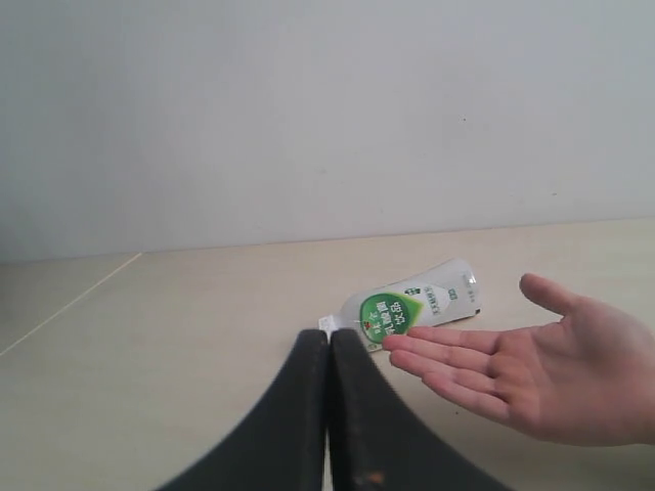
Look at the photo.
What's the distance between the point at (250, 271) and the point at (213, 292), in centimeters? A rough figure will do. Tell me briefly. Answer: A string stretched from the point at (250, 271) to the point at (213, 292) would measure 7 centimeters.
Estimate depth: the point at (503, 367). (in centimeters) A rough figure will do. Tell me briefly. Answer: The estimated depth of the point at (503, 367) from the camera is 32 centimeters.
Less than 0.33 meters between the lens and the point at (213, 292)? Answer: No
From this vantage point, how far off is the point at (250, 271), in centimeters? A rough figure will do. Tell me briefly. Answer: Seen from the camera, the point at (250, 271) lies at a depth of 84 centimeters.
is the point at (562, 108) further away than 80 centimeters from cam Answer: No
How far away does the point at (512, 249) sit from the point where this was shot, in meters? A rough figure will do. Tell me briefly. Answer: The point at (512, 249) lies at roughly 0.67 meters from the camera.
